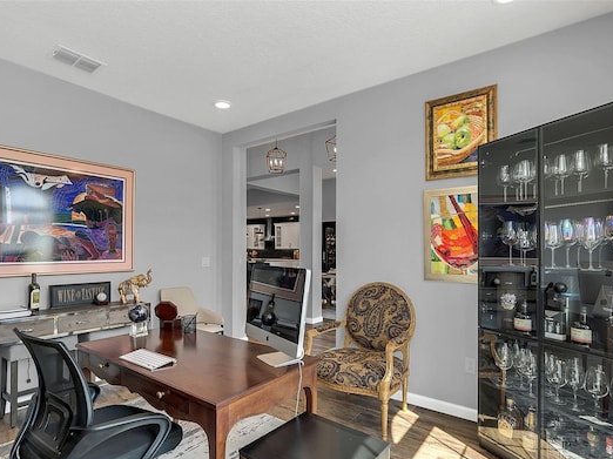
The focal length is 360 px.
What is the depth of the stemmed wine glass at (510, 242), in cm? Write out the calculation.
Endpoints: (511, 220), (509, 265)
Actual size ~ 30.2 cm
Apparent size = sqrt((511 - 509)**2 + (265 - 220)**2) = 45 px
Depth = focal length * actual size / apparent size = 360 * 30.2 / 45 = 241.6 cm
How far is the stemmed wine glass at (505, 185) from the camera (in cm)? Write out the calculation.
Endpoints: (503, 165), (505, 202)
Actual size ~ 25.3 cm
Apparent size = sqrt((505 - 503)**2 + (202 - 165)**2) = 37 px
Depth = focal length * actual size / apparent size = 360 * 25.3 / 37 = 246.2 cm
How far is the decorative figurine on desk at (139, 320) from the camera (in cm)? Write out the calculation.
Endpoints: (138, 303), (138, 336)
Actual size ~ 23.3 cm
Apparent size = 336 - 303 = 33 px
Depth = focal length * actual size / apparent size = 360 * 23.3 / 33 = 254.2 cm
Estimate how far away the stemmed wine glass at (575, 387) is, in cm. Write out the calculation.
Endpoints: (576, 356), (576, 411)
Actual size ~ 31.9 cm
Apparent size = 411 - 356 = 55 px
Depth = focal length * actual size / apparent size = 360 * 31.9 / 55 = 208.8 cm
